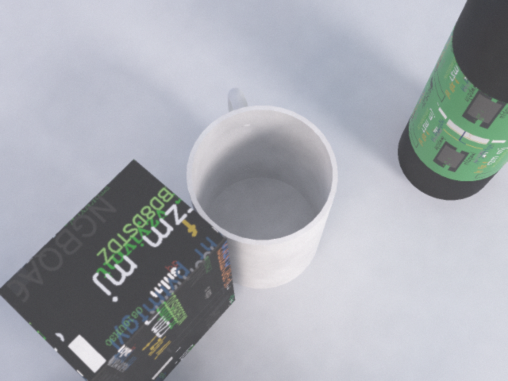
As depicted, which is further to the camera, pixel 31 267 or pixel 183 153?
pixel 183 153

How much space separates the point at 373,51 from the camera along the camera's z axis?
54.0 centimetres

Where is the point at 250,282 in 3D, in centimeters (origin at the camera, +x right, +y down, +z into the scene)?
(-0.3, 6.5, 45.1)

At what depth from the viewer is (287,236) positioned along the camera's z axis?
36.4 centimetres

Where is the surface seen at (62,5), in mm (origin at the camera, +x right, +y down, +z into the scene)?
(-167, -162, 558)

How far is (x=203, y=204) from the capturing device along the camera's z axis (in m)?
0.455

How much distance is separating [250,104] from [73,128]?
0.473 feet

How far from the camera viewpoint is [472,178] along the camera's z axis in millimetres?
450

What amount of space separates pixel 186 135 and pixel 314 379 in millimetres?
212

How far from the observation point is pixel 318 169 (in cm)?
42.0

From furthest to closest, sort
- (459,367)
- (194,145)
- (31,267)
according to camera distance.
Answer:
(459,367) → (194,145) → (31,267)

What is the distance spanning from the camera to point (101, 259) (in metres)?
0.314

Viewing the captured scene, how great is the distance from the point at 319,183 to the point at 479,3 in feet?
0.510

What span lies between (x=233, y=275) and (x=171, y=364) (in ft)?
0.240

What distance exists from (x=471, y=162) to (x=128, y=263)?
24.1 cm

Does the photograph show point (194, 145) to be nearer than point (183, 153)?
Yes

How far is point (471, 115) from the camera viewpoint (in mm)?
378

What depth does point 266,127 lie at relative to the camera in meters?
0.415

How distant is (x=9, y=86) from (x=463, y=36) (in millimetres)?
363

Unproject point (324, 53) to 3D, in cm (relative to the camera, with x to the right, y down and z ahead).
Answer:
(5.9, -11.6, 54.0)

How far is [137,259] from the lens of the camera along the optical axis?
0.314 meters

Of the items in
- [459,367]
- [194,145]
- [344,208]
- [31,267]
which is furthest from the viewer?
[344,208]
